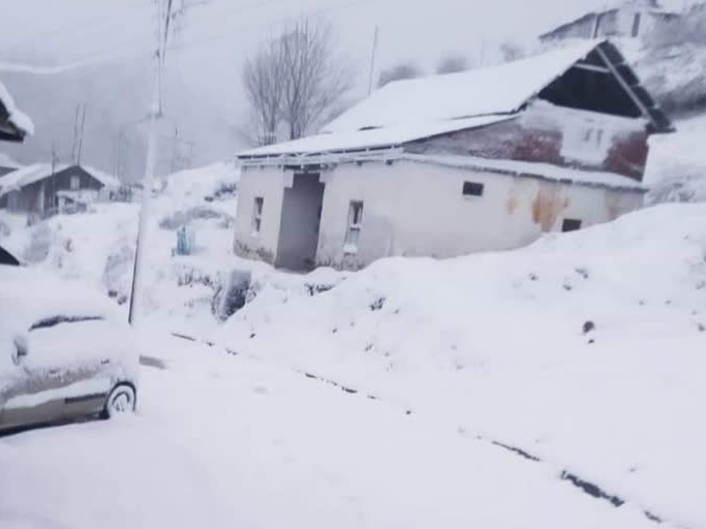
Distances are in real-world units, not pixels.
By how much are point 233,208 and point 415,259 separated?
25975 mm

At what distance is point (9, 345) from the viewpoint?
6292mm

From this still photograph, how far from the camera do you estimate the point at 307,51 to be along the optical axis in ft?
136

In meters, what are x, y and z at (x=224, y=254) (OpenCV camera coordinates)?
(-5.30, -0.41, 25.12)

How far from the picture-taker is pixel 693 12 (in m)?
41.1

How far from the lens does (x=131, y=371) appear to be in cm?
753

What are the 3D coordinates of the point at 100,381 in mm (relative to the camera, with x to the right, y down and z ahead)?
(-2954, 1374, 7147)

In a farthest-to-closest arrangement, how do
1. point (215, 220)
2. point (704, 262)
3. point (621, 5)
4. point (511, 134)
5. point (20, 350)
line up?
1. point (621, 5)
2. point (215, 220)
3. point (511, 134)
4. point (704, 262)
5. point (20, 350)

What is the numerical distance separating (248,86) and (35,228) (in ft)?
58.0

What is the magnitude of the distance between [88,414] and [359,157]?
468 inches

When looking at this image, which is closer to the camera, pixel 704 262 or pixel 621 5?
pixel 704 262

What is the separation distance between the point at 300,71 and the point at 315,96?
204 centimetres

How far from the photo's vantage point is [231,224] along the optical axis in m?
33.4

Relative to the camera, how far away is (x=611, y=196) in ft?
61.8

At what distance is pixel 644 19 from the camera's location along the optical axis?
2012 inches

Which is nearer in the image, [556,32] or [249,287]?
[249,287]

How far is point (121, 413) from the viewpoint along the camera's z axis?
291 inches

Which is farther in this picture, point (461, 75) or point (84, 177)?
point (84, 177)

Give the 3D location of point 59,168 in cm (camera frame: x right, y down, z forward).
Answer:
(-2510, -818, 5224)

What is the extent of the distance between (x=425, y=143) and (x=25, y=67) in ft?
45.6

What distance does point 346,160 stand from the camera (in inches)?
712

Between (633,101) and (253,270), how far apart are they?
13.2 m

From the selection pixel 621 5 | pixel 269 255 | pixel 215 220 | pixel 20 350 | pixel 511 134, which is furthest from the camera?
pixel 621 5
